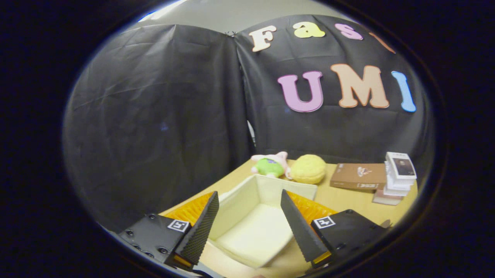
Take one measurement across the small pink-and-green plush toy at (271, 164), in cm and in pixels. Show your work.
Actual span ≈ 15.9 cm
Endpoints: (255, 164), (287, 164)
Apparent span = 287 - 255 = 32 px
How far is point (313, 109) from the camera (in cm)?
73.3
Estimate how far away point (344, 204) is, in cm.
31.4
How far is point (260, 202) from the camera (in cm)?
41.3
